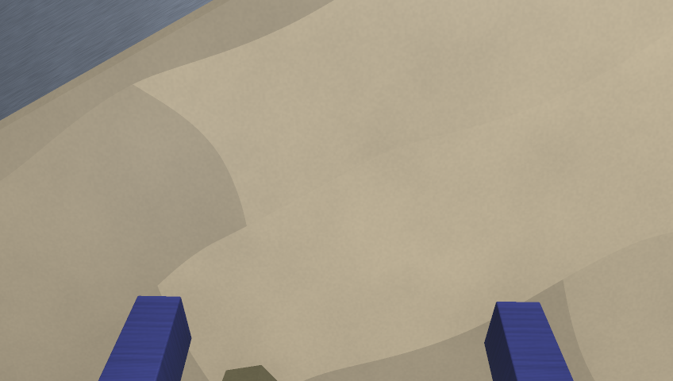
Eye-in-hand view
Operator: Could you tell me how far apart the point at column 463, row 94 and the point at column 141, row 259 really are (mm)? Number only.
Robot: 84
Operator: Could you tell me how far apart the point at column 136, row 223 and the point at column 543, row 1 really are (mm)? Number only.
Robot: 103
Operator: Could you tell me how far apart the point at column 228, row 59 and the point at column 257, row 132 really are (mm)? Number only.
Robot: 17
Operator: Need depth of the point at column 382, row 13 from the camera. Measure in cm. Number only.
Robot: 11.7
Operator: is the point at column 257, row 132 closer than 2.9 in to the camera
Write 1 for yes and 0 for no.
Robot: 0
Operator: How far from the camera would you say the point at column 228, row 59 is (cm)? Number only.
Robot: 12.0
